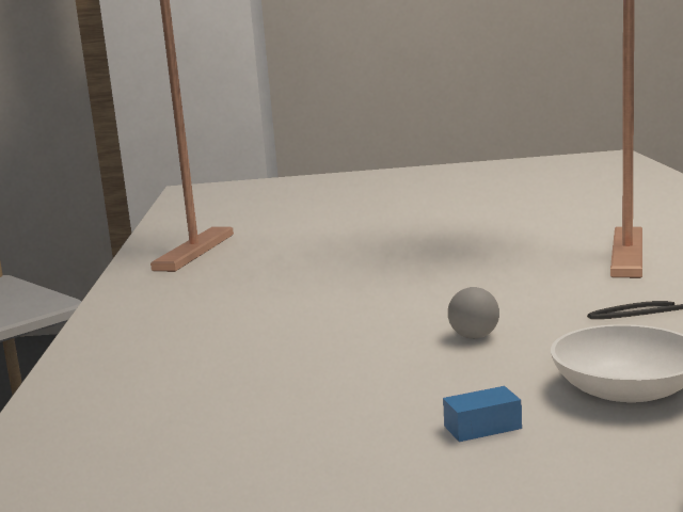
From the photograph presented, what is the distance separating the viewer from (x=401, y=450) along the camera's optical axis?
0.599 meters

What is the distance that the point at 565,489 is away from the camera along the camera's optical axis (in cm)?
53.8

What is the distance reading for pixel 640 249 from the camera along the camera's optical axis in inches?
37.61

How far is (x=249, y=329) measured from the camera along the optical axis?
0.847 meters

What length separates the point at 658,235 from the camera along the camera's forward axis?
104.5 cm

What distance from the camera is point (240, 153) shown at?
6.358 feet

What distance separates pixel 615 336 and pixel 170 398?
1.103ft

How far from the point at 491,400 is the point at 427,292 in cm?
30.3

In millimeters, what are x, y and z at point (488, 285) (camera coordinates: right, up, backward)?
(143, -29, -916)

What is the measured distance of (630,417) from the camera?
0.618 metres

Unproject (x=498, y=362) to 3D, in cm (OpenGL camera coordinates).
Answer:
(12.2, -8.2, -72.7)

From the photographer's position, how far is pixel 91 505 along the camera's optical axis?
1.854 feet

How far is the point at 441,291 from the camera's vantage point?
0.908 m

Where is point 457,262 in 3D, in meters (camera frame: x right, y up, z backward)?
(0.123, -0.007, -1.000)

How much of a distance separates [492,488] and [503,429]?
7.1cm
